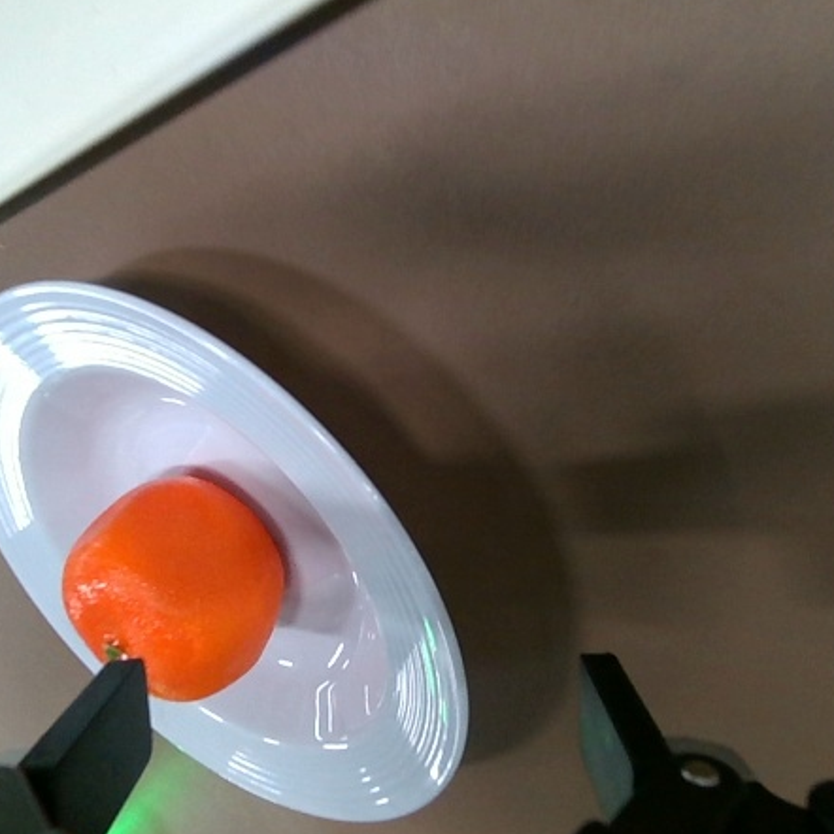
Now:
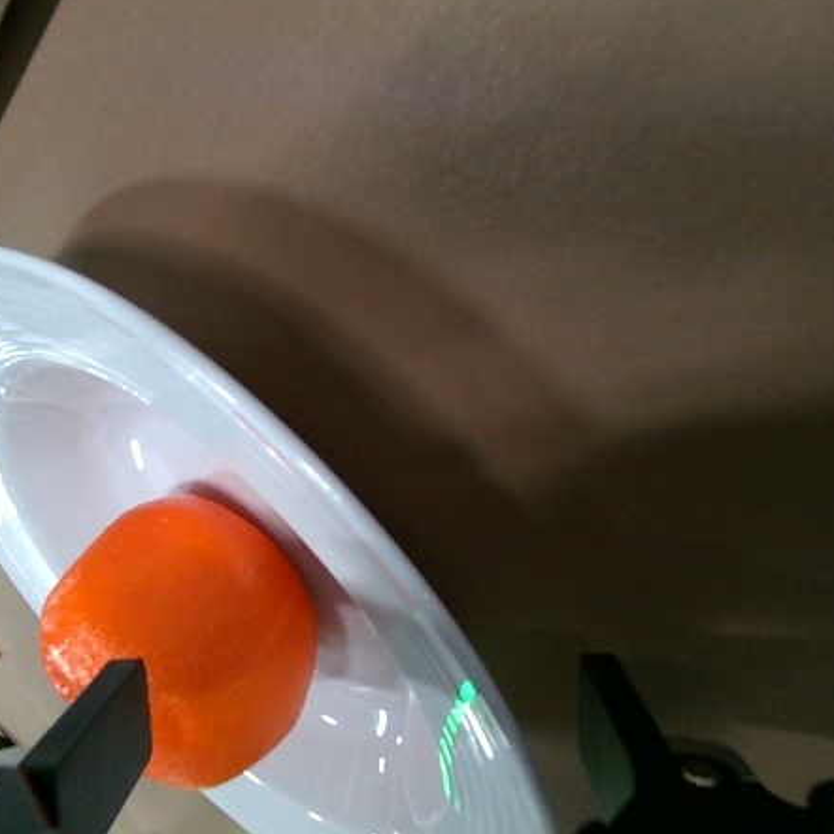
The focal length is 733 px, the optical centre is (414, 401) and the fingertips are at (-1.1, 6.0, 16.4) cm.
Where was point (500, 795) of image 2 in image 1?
[437, 701]
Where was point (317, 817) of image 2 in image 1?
[256, 736]
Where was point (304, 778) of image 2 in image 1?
[249, 707]
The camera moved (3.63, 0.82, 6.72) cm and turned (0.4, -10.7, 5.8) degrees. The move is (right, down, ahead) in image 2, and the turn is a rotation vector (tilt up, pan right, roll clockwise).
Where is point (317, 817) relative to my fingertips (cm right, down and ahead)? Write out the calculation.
Same point in image 1: (256, 736)
Lens distortion: small
Corrected for the turn = (256, 736) rotated by (-0.4, 10.7, -5.8) degrees = (429, 743)
Shift in x = 429 - 317 = 112 px
Pixels from centre = 429 - 414 = 15 px
Depth = (focal length · move right - pixels from centre · move ahead) / shift = (733 · 3.63 - 15 · 6.72) / 112 = (2660.79 - 100.8) / 112 = 2559.99 / 112 = 22.9 cm
Right of the camera ≈ -3.0 cm
Down from the camera ≈ 13.2 cm
From the fingertips = (right, down, depth) - fingertips = (-3.0, 13.2, 22.9) - (-1.1, 6.0, 16.4) = (-1.9, 7.2, 6.5) cm
Between the fingers? no
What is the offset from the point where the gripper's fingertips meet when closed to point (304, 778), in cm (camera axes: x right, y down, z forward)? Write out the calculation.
Same point in image 1: (249, 707)
Lens distortion: small
Corrected for the turn = (249, 707) rotated by (-0.4, 10.7, -5.8) degrees = (419, 715)
Shift in x = 419 - 304 = 115 px
Pixels from centre = 419 - 414 = 5 px
Depth = (focal length · move right - pixels from centre · move ahead) / shift = (733 · 3.63 - 5 · 6.72) / 115 = (2660.79 - 33.6) / 115 = 2627.19 / 115 = 22.8 cm
Right of the camera = (x - centre x) · depth / focal length = (304 - 414) · 22.8 / 733 = -3.4 cm
Down from the camera = (y - centre y) · depth / focal length = (778 - 401) · 22.8 / 733 = 11.7 cm
From the fingertips = (right, down, depth) - fingertips = (-3.4, 11.7, 22.8) - (-1.1, 6.0, 16.4) = (-2.3, 5.7, 6.4) cm
Between the fingers? no
